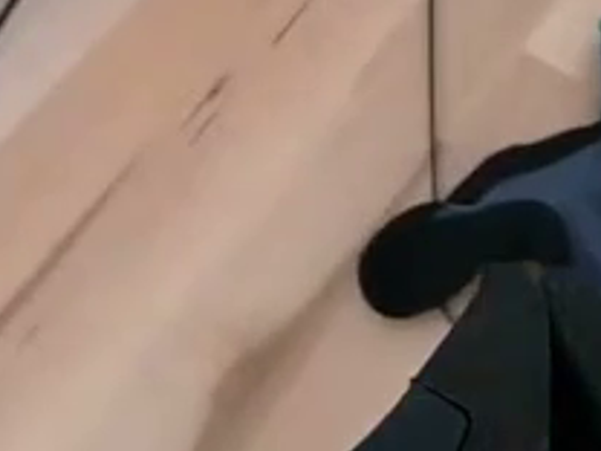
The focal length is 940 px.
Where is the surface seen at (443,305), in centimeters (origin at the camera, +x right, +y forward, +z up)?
(4.7, 30.5, -2.6)

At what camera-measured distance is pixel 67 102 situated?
0.36 m

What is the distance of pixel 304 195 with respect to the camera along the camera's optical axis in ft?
1.09

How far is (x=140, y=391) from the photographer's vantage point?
32.3 cm

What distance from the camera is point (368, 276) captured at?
0.31 meters

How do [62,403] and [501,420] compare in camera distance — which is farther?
[62,403]

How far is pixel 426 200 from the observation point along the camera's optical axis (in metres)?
0.32

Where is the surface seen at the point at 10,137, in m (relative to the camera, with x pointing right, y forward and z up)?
(-0.103, 0.358, 0.033)

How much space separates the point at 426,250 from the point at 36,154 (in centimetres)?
14.7

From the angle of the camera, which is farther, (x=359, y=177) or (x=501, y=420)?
(x=359, y=177)

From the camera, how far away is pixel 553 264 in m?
0.29

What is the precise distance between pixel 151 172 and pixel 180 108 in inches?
1.01

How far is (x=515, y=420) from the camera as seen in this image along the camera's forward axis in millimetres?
68

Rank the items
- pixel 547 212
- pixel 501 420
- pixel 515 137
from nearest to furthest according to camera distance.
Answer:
pixel 501 420, pixel 547 212, pixel 515 137

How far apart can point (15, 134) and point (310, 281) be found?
0.402 ft

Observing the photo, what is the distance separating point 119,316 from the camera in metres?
0.33

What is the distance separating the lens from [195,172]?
341 millimetres

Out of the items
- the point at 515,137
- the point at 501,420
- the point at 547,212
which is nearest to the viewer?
the point at 501,420

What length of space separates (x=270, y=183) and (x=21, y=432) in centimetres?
11.3

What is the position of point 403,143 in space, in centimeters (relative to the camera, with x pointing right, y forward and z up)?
(3.7, 33.0, 2.9)

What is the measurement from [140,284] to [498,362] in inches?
10.41

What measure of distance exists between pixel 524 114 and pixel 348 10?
0.255 ft
